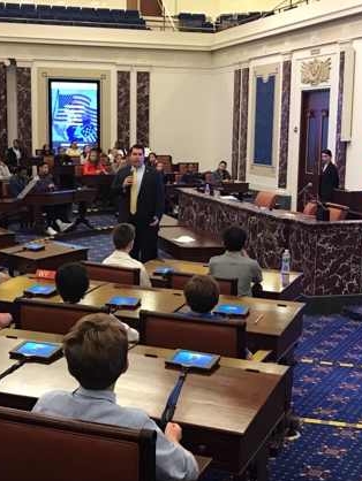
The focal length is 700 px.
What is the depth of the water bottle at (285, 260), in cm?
572.7
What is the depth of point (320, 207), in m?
7.246
